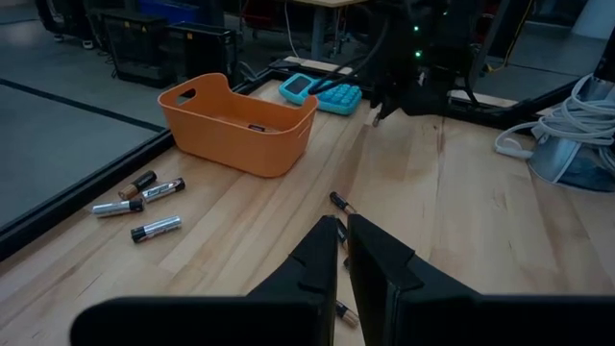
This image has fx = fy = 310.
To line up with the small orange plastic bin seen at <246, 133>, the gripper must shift left.
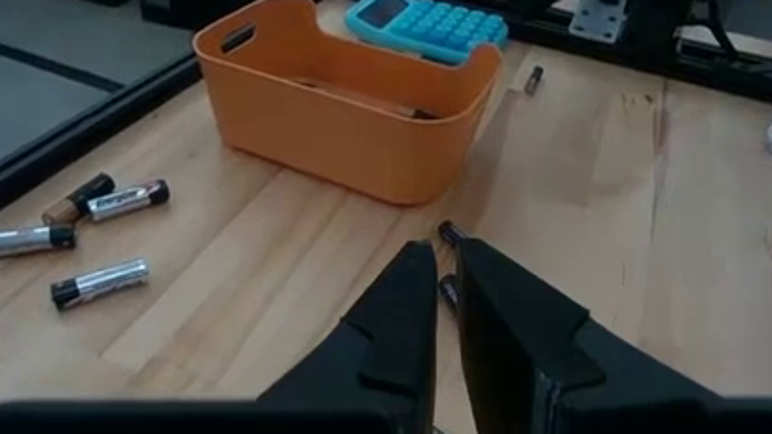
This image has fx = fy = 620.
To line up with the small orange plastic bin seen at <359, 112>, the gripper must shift left.
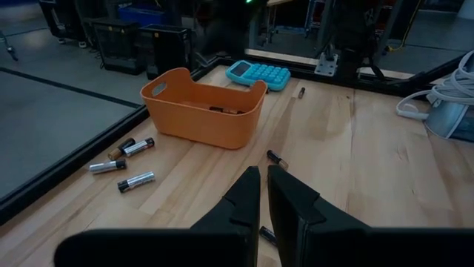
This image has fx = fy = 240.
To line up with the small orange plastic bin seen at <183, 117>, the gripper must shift left.
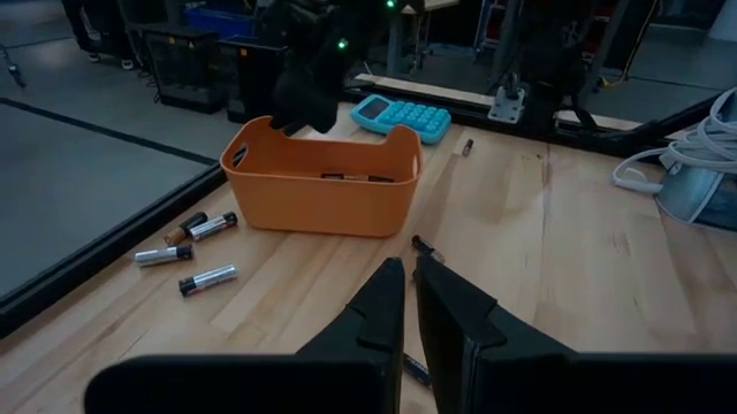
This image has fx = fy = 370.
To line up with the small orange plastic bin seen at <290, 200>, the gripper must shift left.
